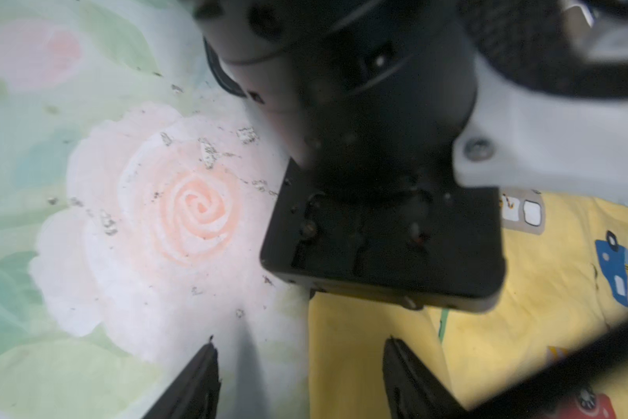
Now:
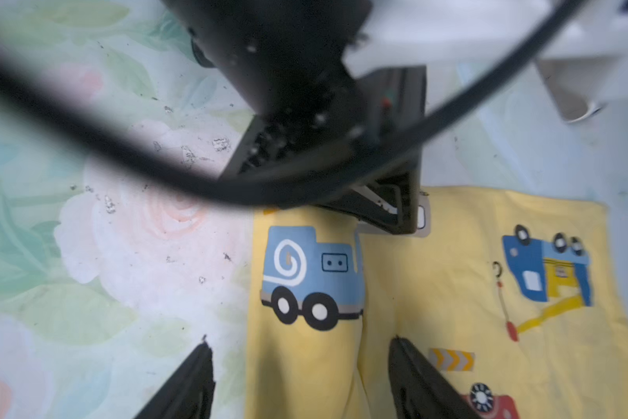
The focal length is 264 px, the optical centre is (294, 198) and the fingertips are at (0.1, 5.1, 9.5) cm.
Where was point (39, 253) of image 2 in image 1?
[9, 301]
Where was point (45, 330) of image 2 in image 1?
[29, 412]
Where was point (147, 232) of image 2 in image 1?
[164, 257]
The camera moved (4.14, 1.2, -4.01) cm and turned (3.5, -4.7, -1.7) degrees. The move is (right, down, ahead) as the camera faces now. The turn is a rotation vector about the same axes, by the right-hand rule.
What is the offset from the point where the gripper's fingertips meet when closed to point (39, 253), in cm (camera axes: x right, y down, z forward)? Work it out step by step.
In image 1: (9, 301)
Lens distortion: small
Corrected for the turn = (9, 301) rotated by (-3.5, 4.7, 1.7) degrees = (43, 303)
Parallax in y = 303 - 253 = 50 px
Pixels from centre = 303 - 198 = 105 px
Depth = (focal length * move down - pixels from centre * move ahead) / parallax = (264 * 1.2 - 105 * (-4.01)) / 50 = (316.8 - (-421.05)) / 50 = 737.85 / 50 = 14.8 cm
Right of the camera ≈ -14.4 cm
Down from the camera ≈ 2.8 cm
Offset = (right, down, depth) - fingertips = (-14.4, 2.8, 14.8) - (0.1, 5.1, 9.5) = (-14.5, -2.3, 5.3) cm
If I closed now, would that point be between the fingertips? no
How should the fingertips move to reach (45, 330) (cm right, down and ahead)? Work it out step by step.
In image 1: (29, 412)
Lens distortion: small
Corrected for the turn = (29, 412) rotated by (-3.5, 4.7, 1.7) degrees = (52, 414)
Parallax in y = 414 - 330 = 84 px
Pixels from centre = 414 - 198 = 216 px
Depth = (focal length * move down - pixels from centre * move ahead) / parallax = (264 * 1.2 - 216 * (-4.01)) / 84 = (316.8 - (-866.16)) / 84 = 1182.96 / 84 = 14.1 cm
Right of the camera ≈ -13.4 cm
Down from the camera ≈ 6.5 cm
Offset = (right, down, depth) - fingertips = (-13.4, 6.5, 14.1) - (0.1, 5.1, 9.5) = (-13.5, 1.4, 4.6) cm
If I closed now, would that point be between the fingertips? no
